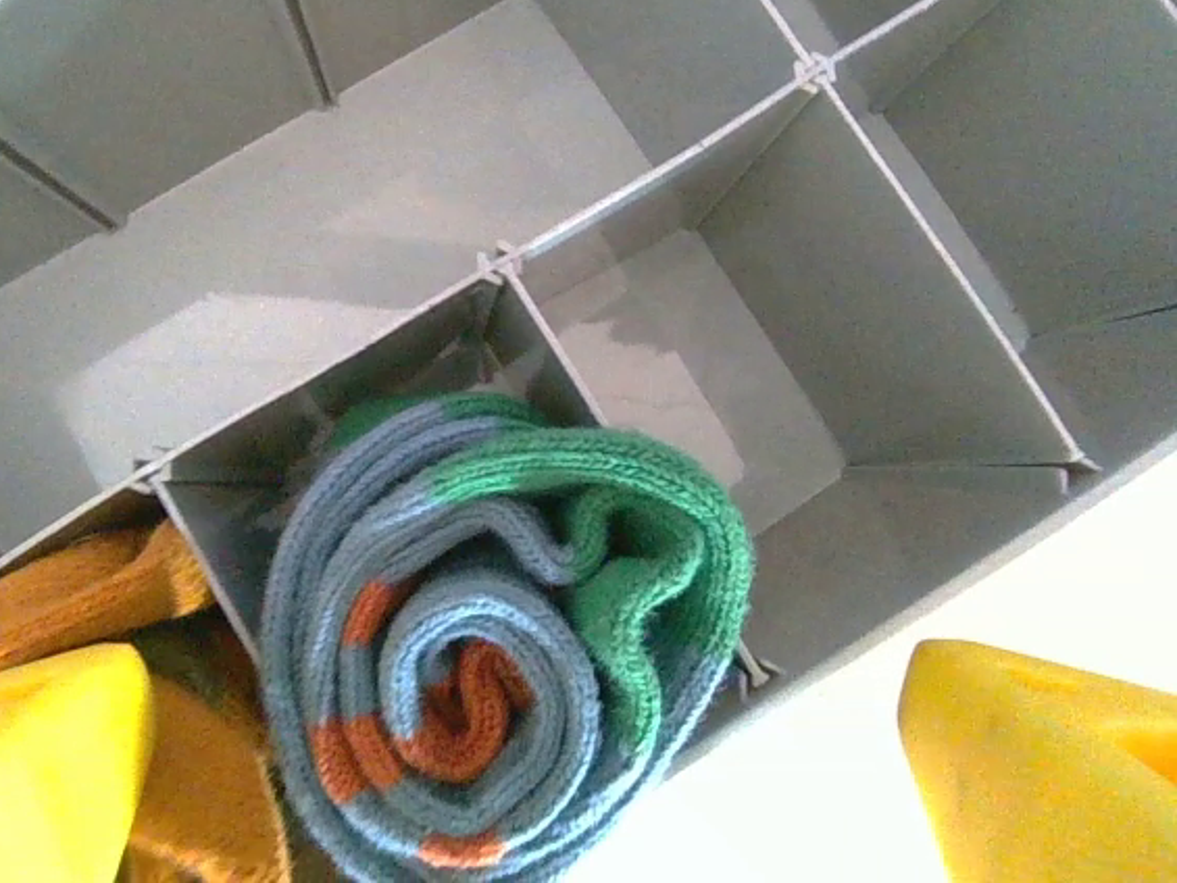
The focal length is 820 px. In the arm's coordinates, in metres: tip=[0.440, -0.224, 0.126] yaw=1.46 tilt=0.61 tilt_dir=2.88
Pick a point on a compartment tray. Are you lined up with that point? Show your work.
Compartment tray: at (365, 196)
Where the gripper would land if lowered vertically: (520, 676)
Gap right in the picture ≈ -0.029 m
Gap up in the picture ≈ 0.095 m
Picture right, in the arm's axes = (cos(yaw), sin(yaw)) = (cos(1.46), sin(1.46)) = (0.111, 0.994)
Picture up, in the arm's axes = (-sin(yaw), cos(yaw)) = (-0.994, 0.111)
Move = gap right · picture right + gap up · picture up = -0.029 · (0.111, 0.994) + 0.095 · (-0.994, 0.111) = (-0.098, -0.018) m
Target = tip + move = (0.440, -0.224) + (-0.098, -0.018) = (0.342, -0.242) m
Distance to move = √((-0.098)² + (-0.018)²) = 0.100 m
Lined up (within 0.02 m)? 0.100 ≥ 0.02, so no
